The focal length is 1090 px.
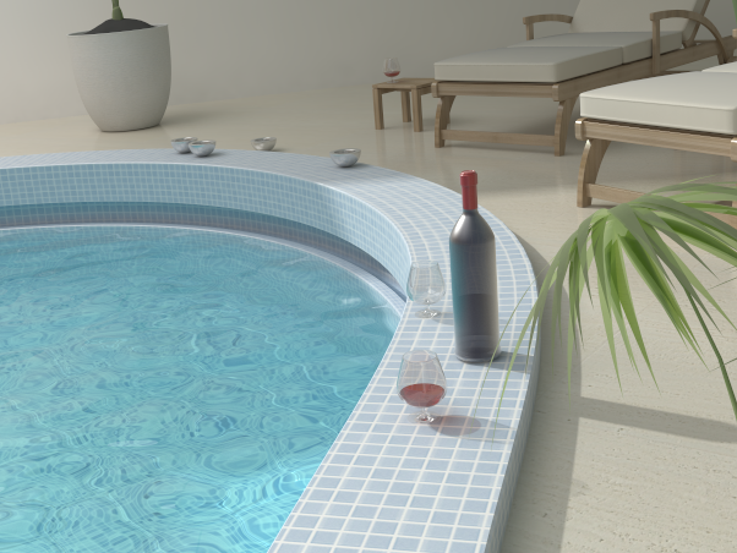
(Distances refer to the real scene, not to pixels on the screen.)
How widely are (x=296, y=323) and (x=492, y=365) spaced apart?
1488mm

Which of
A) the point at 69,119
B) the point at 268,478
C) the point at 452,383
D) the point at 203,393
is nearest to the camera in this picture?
the point at 452,383

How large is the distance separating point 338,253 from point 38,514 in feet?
7.49

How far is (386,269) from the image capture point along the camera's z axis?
4335 mm

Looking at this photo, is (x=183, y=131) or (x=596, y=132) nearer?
(x=596, y=132)

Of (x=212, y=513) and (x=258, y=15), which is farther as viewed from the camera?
(x=258, y=15)

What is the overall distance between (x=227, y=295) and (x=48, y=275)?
0.98m

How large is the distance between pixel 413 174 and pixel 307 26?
3.49 meters

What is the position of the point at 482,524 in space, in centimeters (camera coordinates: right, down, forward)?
(19, 41, 183)

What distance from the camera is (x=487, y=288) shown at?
8.05 feet

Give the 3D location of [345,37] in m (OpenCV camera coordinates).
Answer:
(-0.17, -1.81, 8.14)

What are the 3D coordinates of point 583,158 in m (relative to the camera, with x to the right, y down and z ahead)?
(0.79, -0.44, 4.10)

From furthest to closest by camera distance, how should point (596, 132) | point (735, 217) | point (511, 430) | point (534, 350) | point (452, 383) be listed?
point (596, 132)
point (735, 217)
point (534, 350)
point (452, 383)
point (511, 430)

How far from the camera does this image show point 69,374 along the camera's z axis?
3.54 meters

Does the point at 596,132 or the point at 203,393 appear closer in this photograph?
the point at 203,393

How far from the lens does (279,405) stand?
3.19 m

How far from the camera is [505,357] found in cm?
253

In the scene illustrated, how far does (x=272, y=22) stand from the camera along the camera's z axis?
315 inches

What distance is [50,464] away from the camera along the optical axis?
2.91m

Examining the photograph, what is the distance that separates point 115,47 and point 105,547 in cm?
476

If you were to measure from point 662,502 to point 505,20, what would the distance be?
267 inches

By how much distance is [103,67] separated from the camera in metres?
6.70

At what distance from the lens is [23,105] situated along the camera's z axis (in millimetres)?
7813
